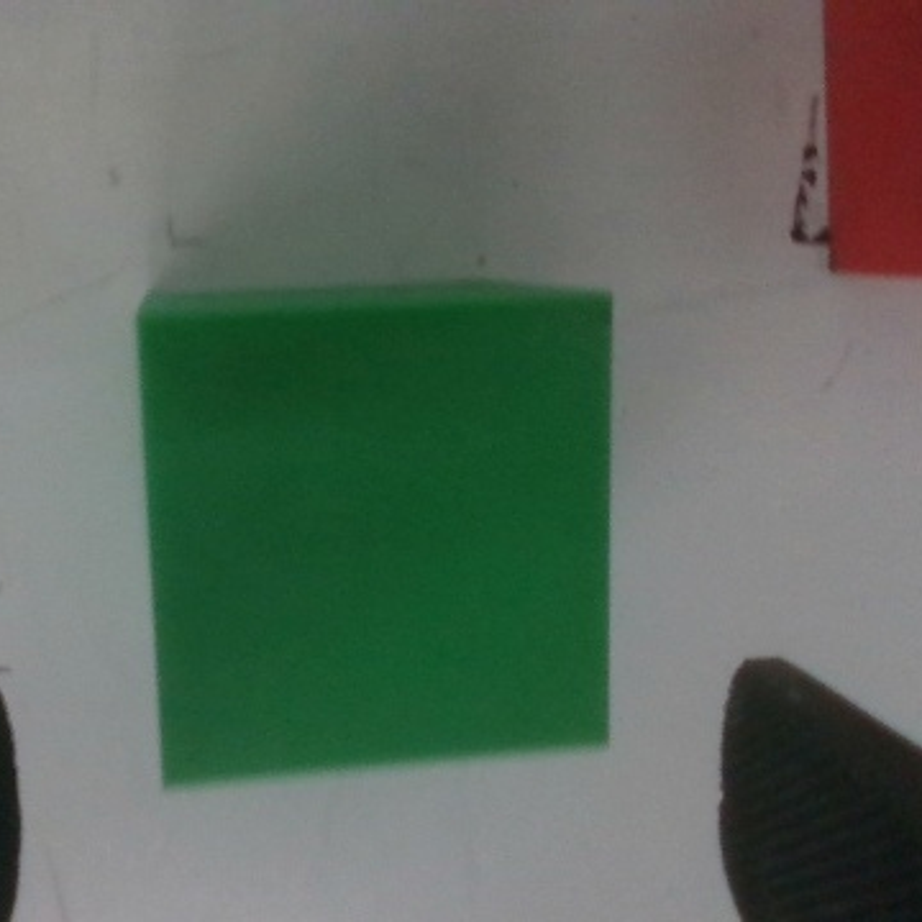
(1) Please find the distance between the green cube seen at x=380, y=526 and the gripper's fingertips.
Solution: About 1.1 inches from the green cube seen at x=380, y=526.
